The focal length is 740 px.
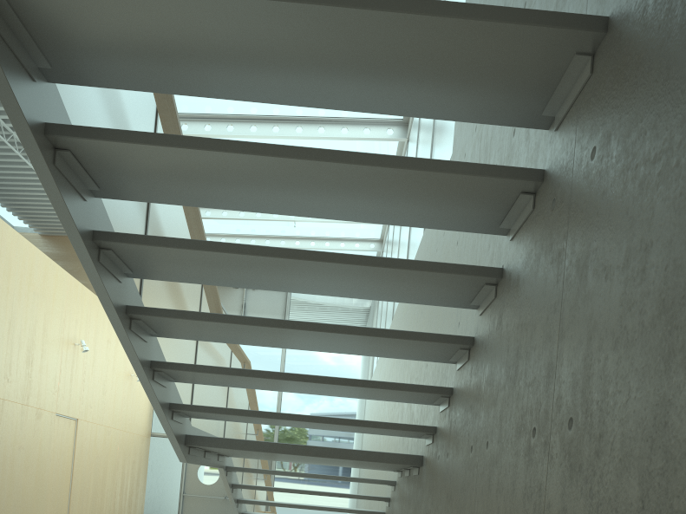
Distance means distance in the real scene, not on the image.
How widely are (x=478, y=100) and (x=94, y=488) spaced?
11837 millimetres

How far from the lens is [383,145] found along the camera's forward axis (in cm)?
1134

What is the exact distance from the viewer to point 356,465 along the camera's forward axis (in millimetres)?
5336

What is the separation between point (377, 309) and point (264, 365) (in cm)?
309

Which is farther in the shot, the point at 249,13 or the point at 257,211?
the point at 257,211

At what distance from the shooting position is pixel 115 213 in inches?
125

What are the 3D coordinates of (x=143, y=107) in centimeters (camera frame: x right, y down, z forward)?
(-88, -62, 358)

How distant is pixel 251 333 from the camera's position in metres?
3.40

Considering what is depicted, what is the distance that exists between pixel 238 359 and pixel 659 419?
5259 millimetres

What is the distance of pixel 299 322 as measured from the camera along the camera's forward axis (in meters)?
3.25

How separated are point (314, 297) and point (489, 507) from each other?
14593 millimetres

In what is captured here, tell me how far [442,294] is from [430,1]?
1328mm

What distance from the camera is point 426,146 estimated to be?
24.7 feet

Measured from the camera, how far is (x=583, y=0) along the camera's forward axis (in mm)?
2265

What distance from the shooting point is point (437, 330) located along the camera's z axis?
15.1ft

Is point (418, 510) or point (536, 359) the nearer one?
point (536, 359)

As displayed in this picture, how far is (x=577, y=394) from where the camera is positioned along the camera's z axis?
172cm

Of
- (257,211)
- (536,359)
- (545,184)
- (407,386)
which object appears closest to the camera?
(536,359)

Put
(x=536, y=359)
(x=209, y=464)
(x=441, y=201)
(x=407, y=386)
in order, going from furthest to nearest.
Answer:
(x=209, y=464)
(x=407, y=386)
(x=441, y=201)
(x=536, y=359)

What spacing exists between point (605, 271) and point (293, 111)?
901 centimetres

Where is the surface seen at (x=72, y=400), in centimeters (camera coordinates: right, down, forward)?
(-420, 215, 1129)

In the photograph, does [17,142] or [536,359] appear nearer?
[536,359]

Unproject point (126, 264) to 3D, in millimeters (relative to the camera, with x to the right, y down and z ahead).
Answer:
(-877, 37, 3101)
